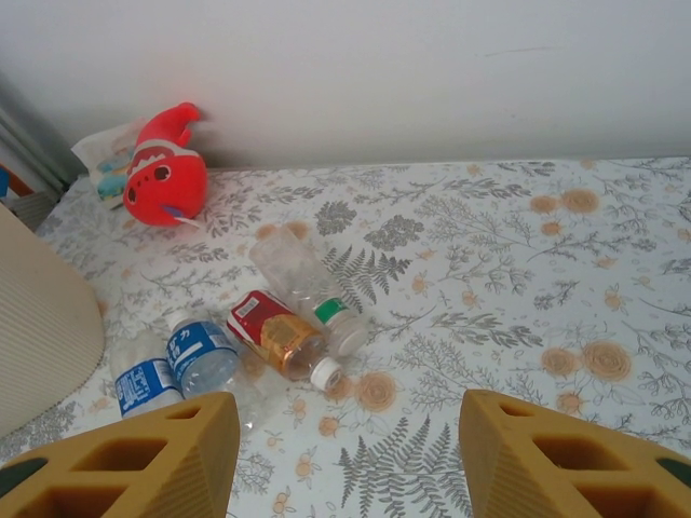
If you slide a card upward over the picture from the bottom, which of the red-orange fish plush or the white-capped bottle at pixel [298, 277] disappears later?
The red-orange fish plush.
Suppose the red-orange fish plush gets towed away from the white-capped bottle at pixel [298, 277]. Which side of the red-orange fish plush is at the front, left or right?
Left.
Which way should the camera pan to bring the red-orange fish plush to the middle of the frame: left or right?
Left.
